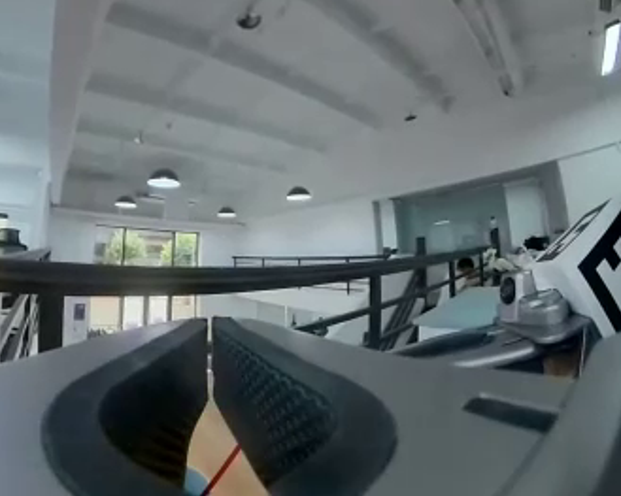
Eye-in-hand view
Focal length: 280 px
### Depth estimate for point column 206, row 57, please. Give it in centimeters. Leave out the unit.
310.8

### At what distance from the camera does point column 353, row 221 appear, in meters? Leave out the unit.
7.261

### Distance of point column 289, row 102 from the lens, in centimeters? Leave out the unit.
490.8

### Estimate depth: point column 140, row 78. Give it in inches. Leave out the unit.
131.7

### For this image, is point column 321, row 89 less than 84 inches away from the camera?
no

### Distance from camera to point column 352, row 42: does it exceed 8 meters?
no

